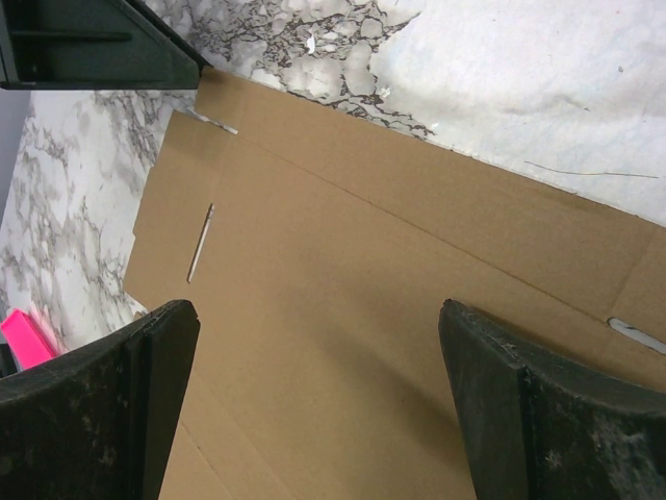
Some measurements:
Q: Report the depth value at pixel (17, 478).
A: Estimated at 0.065 metres.
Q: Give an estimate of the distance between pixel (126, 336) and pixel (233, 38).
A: About 0.206 metres apart.
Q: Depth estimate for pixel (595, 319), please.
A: It's about 0.125 metres away.
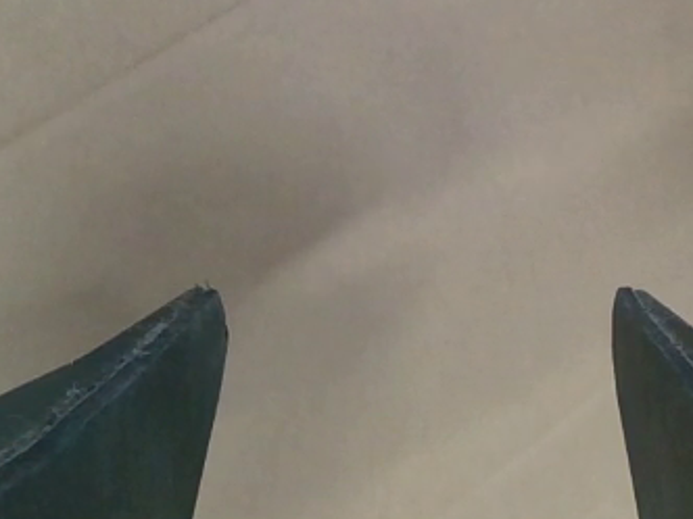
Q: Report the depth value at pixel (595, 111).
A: Estimated at 0.202 metres.
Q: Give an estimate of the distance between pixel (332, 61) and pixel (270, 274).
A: About 0.045 metres apart.
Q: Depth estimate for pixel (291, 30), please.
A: It's about 0.173 metres away.
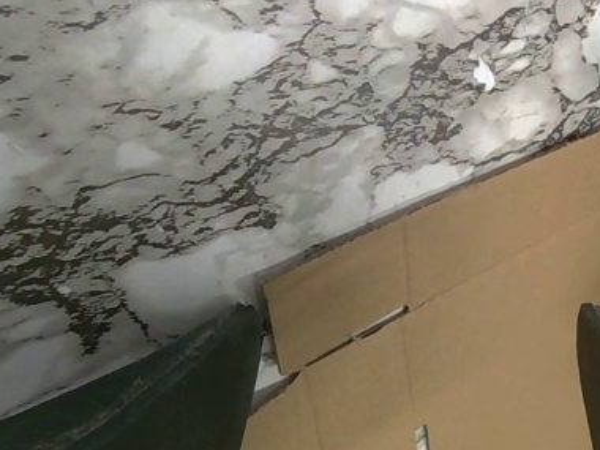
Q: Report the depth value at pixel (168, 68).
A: Estimated at 0.133 metres.
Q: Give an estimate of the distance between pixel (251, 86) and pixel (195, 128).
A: About 0.014 metres apart.
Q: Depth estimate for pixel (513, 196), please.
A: It's about 0.190 metres away.
